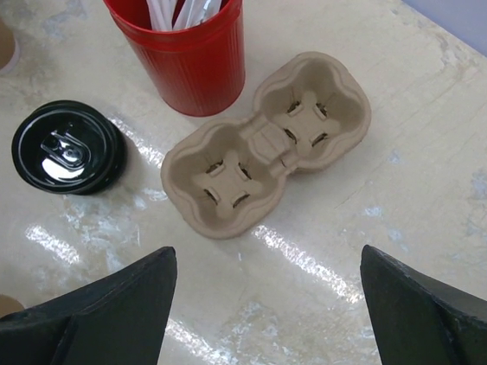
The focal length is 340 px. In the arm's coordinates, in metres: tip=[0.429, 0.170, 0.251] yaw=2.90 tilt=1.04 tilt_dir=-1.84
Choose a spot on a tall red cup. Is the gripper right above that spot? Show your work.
Tall red cup: pixel (194, 65)
Where the gripper would land: (258, 262)
Offset right in the picture ≈ -0.059 m
Offset up in the picture ≈ 0.164 m
Picture right, in the arm's axes = (cos(yaw), sin(yaw)) = (cos(2.90), sin(2.90)) = (-0.971, 0.239)
Picture up, in the arm's axes = (-sin(yaw), cos(yaw)) = (-0.239, -0.971)
Move = offset right × picture right + offset up × picture up = -0.059 × (-0.971, 0.239) + 0.164 × (-0.239, -0.971) = (0.018, -0.173) m
Goal = tip + move = (0.429, 0.170) + (0.018, -0.173) = (0.447, -0.003) m
Length of the move = √(0.018² + (-0.173)²) = 0.174 m
Lined up (within 0.02 m)? 0.174 ≥ 0.02, so no
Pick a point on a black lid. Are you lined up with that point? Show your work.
Black lid: pixel (69, 150)
Where the gripper would land: (258, 262)
Offset right in the picture ≈ -0.193 m
Offset up in the picture ≈ 0.109 m
Picture right, in the arm's axes = (cos(yaw), sin(yaw)) = (cos(2.90), sin(2.90)) = (-0.971, 0.239)
Picture up, in the arm's axes = (-sin(yaw), cos(yaw)) = (-0.239, -0.971)
Move = offset right × picture right + offset up × picture up = -0.193 × (-0.971, 0.239) + 0.109 × (-0.239, -0.971) = (0.161, -0.152) m
Goal = tip + move = (0.429, 0.170) + (0.161, -0.152) = (0.590, 0.018) m
Length of the move = √(0.161² + (-0.152)²) = 0.221 m
Lined up (within 0.02 m)? 0.221 ≥ 0.02, so no
